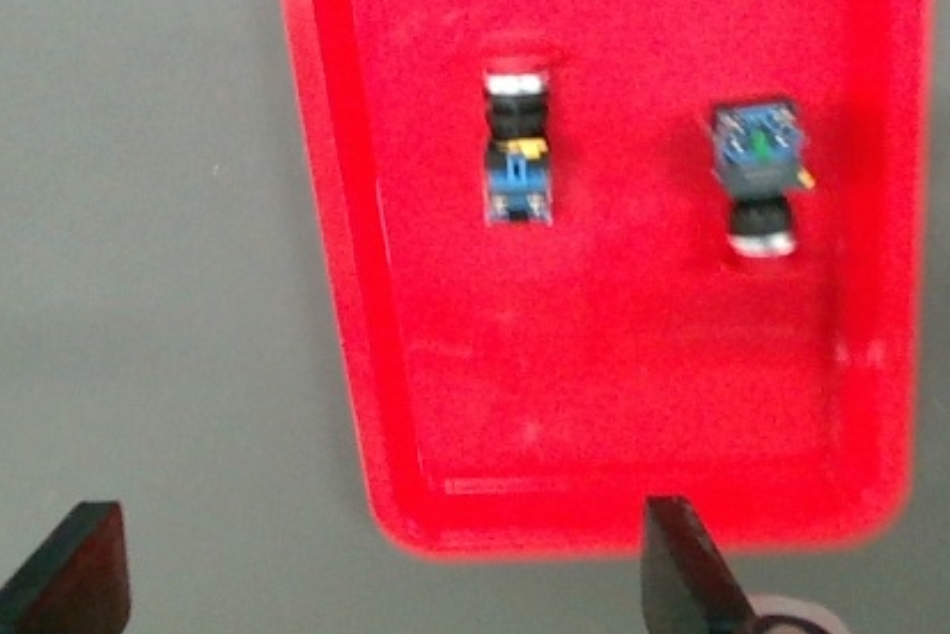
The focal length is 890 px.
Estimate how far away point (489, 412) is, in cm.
46.8
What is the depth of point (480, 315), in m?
0.451
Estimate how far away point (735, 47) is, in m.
0.397
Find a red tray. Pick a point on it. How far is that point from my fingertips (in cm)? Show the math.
Where the fingertips would meet: at (387, 557), depth ≈ 16.4 cm
Red tray: at (581, 366), depth ≈ 45.5 cm
Forward = object depth - fingertip depth = 45.5 - 16.4 = 29.1 cm
Right of the fingertips ≈ 8.1 cm
Down from the fingertips ≈ 1.2 cm
Distance = √(forward² + right² + down²) = √(29.1² + 8.1² + 1.2²) = 30.2 cm
